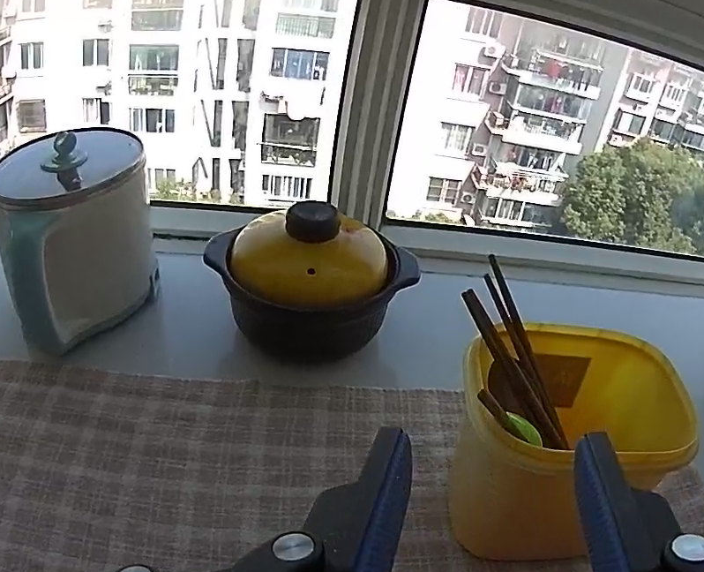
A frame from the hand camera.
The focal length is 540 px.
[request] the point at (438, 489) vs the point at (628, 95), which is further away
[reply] I'd go with the point at (628, 95).
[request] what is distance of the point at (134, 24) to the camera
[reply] That's 0.532m.
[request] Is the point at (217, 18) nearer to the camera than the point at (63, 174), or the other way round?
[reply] The point at (63, 174) is nearer the lens.
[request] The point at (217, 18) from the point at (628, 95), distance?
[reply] ~0.490m
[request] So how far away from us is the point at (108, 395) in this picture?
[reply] The point at (108, 395) sits about 0.437m away.
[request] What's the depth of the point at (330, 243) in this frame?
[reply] Roughly 0.476m.
